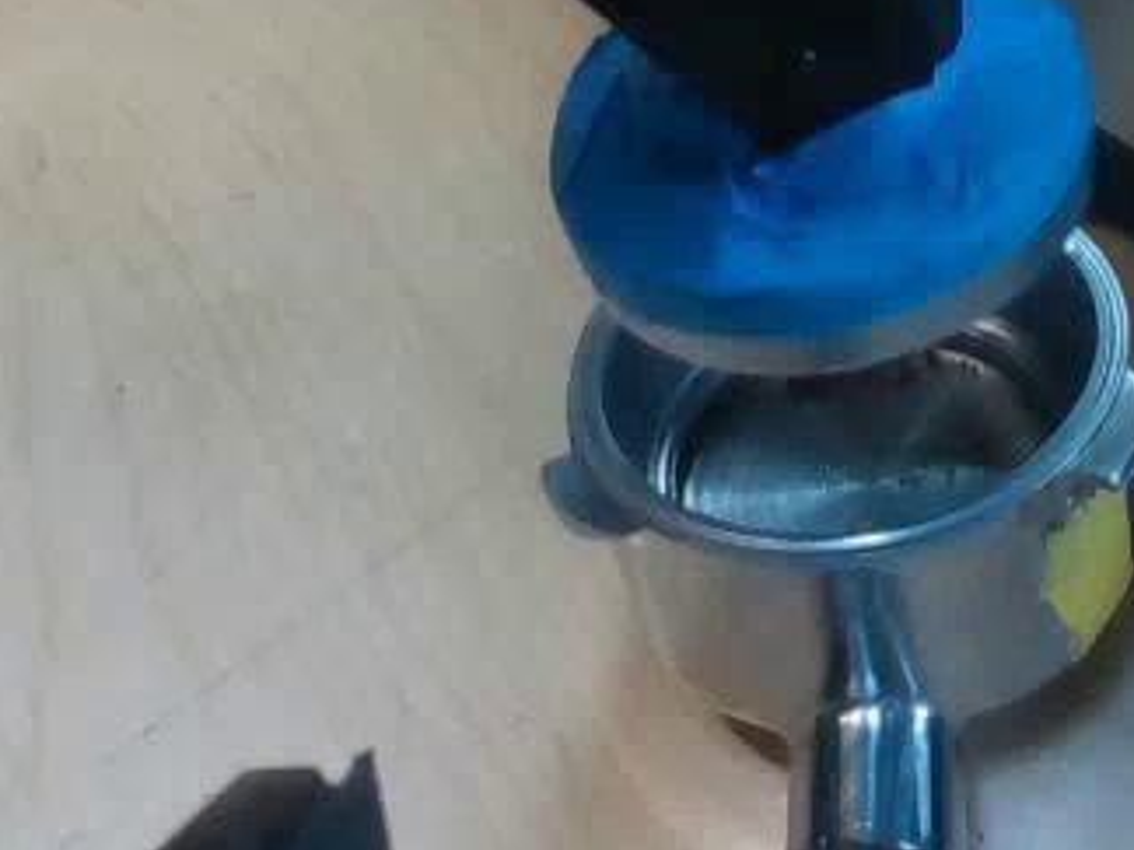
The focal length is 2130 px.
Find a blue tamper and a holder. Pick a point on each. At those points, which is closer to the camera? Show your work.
Blue tamper: at (817, 197), depth: about 18.5 cm
Holder: at (747, 564), depth: about 20.7 cm
Depths: 18.5 < 20.7
Closer to the camera: blue tamper
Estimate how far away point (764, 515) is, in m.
0.236
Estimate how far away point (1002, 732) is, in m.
0.239
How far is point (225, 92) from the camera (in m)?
0.324
